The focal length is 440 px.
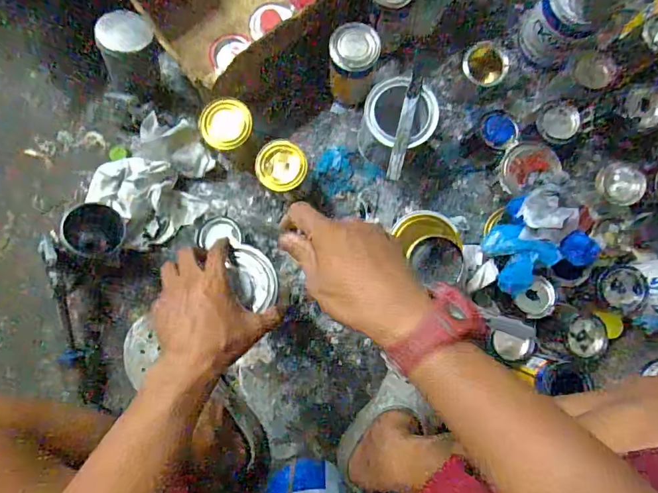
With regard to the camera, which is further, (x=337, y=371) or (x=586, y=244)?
(x=337, y=371)

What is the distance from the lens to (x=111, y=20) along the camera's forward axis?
2.046 feet

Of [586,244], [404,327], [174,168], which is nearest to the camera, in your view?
[404,327]

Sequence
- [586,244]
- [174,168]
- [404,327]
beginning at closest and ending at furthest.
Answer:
[404,327] < [586,244] < [174,168]

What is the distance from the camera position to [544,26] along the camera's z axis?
0.695 metres

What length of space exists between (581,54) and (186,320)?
0.688m

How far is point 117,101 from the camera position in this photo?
2.324 ft

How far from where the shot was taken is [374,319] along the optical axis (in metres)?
0.338

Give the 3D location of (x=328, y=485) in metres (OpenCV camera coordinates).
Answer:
(-0.001, 0.349, 0.643)

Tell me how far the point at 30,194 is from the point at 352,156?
0.561 metres

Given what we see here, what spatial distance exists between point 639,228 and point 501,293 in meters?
0.235

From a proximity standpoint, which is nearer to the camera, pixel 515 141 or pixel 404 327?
pixel 404 327

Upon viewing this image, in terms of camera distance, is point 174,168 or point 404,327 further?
point 174,168

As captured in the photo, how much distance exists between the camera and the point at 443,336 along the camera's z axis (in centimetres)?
31.9

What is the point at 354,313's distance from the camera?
34.8 centimetres

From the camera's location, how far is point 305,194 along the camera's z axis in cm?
75.0

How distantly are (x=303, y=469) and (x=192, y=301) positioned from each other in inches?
15.53

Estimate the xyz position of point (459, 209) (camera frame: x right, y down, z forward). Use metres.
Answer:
(0.226, -0.065, 0.760)

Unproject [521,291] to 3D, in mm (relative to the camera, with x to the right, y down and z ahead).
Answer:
(288, 67, 658)

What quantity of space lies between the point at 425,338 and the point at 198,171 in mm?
540

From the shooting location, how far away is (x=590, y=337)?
677 millimetres

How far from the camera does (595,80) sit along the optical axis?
67.9 cm

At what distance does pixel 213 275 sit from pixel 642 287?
61.5 cm
